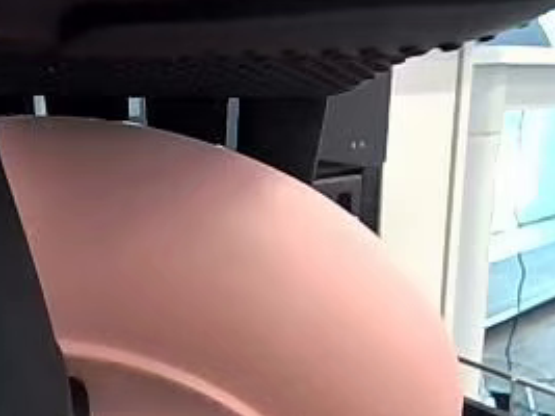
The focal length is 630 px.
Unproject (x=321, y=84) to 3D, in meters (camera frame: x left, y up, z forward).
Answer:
(-0.006, 0.018, 0.094)

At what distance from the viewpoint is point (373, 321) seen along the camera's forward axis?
0.118 meters

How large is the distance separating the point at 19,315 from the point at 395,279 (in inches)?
2.90

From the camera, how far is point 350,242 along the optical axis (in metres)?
0.117

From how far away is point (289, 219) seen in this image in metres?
0.110

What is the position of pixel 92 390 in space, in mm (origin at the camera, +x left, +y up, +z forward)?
(34, -33, 113)

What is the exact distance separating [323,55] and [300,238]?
4.2 centimetres

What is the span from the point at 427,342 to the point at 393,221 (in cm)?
47.1

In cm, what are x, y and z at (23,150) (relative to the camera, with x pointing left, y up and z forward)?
(4.1, 0.9, 9.7)

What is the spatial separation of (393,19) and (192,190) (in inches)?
1.95

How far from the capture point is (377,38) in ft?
0.225

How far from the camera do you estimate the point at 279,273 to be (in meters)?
0.109

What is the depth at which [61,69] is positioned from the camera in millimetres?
72

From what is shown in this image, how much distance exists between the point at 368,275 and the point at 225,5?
70mm

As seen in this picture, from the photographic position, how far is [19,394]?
7.1 centimetres

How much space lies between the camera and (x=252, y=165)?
10.9cm

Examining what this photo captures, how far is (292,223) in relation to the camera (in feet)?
0.363

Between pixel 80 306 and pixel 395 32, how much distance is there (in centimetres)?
6.4
